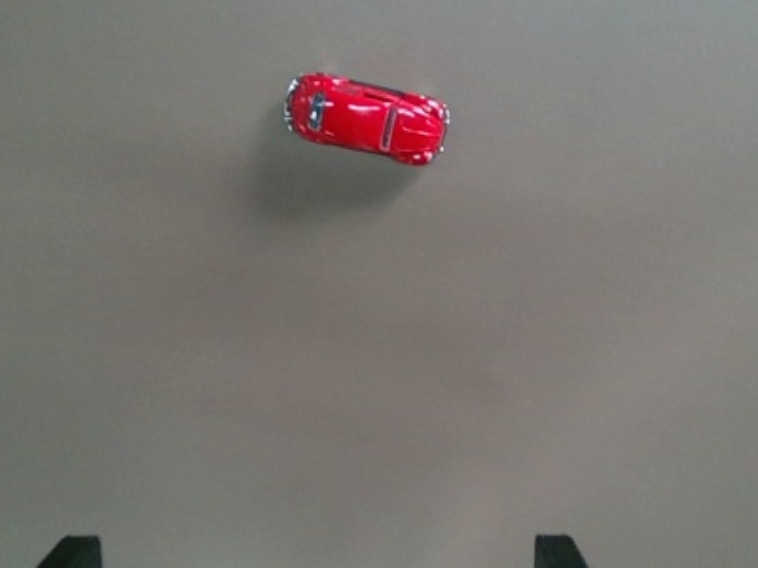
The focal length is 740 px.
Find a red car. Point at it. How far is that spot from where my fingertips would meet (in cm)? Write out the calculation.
Where the fingertips would meet: at (319, 550), depth: about 16.4 cm
Red car: at (328, 108), depth: about 48.6 cm
Ahead = object depth - fingertip depth = 48.6 - 16.4 = 32.2 cm
Right of the fingertips: about -1.4 cm
Down from the fingertips: about -17.1 cm
Distance = sqrt(ahead^2 + right^2 + down^2) = sqrt(32.2^2 + (-1.4)^2 + (-17.1)^2) = 36.5 cm
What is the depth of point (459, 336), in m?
0.58
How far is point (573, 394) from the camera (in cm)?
58.8
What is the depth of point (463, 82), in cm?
51.8
